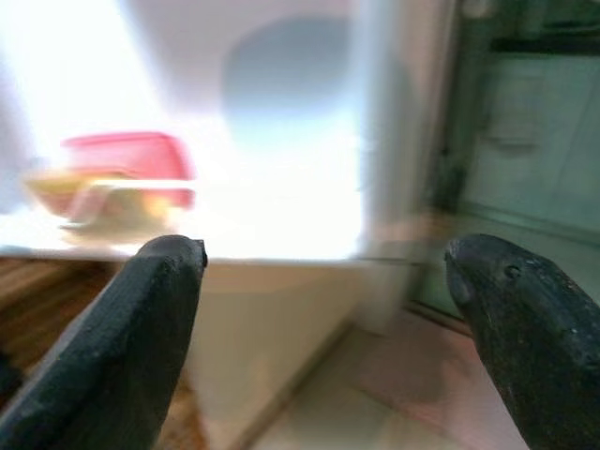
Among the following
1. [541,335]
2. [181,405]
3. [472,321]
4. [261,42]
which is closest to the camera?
[541,335]

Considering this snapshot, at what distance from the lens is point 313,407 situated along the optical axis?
0.89m

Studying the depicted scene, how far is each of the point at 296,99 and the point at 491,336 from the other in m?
0.21

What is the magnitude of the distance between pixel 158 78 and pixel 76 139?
8.7 centimetres

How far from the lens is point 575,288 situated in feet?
0.22

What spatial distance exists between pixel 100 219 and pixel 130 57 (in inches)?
4.51

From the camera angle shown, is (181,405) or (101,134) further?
(181,405)

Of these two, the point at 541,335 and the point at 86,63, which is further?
the point at 86,63

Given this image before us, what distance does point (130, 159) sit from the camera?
0.27 metres

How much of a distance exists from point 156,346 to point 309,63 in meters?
0.22

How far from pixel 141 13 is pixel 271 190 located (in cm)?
14.7

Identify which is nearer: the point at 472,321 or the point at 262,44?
the point at 472,321

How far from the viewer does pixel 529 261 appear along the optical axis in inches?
2.89

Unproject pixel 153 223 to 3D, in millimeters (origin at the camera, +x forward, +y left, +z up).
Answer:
(269, 105, -1)

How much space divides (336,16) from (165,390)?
224 millimetres

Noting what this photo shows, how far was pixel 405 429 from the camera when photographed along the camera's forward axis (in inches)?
32.97

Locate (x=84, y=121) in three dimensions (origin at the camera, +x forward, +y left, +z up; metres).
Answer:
(0.285, 0.164, 0.077)

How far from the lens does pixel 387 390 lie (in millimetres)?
909

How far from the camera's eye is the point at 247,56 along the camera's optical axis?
0.25 meters

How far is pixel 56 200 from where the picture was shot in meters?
0.26

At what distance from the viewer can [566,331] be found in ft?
0.20

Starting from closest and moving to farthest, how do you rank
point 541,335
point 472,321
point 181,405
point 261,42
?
point 541,335, point 472,321, point 261,42, point 181,405

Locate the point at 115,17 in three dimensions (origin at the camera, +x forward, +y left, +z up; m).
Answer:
(0.247, 0.122, 0.135)
